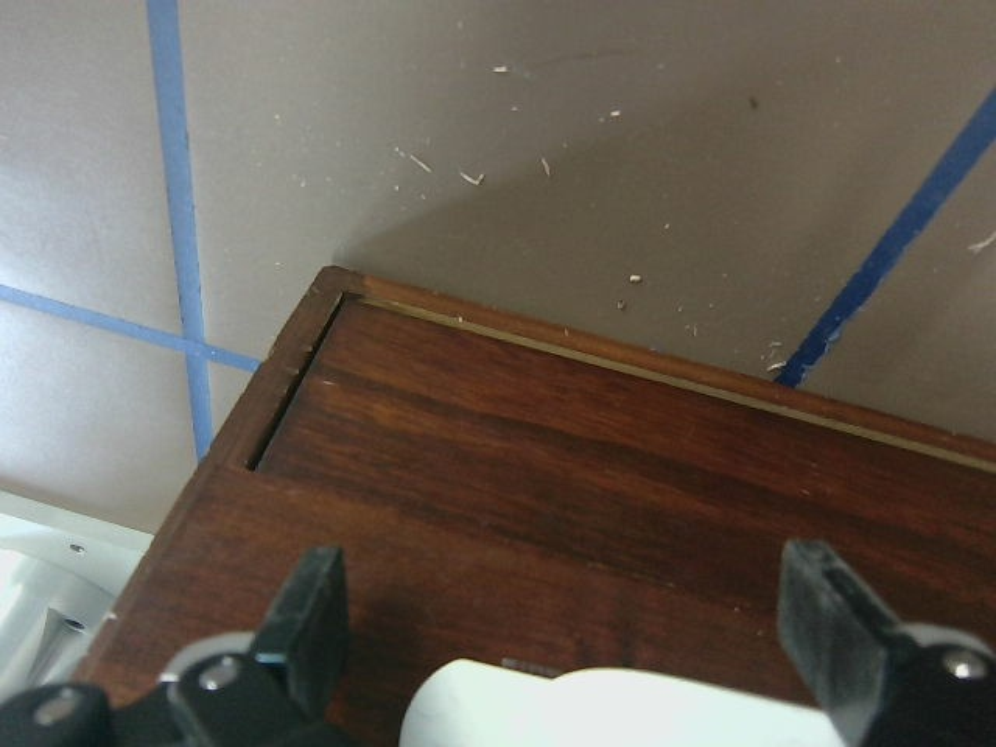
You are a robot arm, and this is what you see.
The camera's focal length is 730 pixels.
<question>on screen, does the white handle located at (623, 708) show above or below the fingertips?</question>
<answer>below</answer>
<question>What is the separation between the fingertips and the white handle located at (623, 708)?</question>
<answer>roughly 5.3 cm</answer>
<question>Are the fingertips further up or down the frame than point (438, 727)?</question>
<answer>up</answer>
